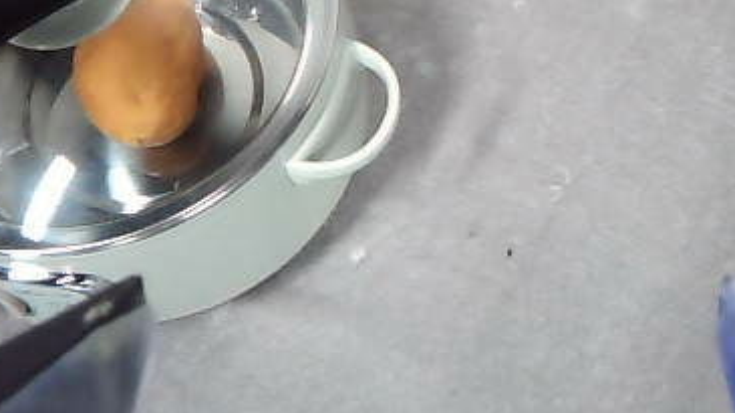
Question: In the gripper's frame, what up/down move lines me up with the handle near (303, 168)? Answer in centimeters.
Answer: down: 9.6

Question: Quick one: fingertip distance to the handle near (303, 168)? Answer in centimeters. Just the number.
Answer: 28.7

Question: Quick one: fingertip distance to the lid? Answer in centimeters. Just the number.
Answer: 42.9

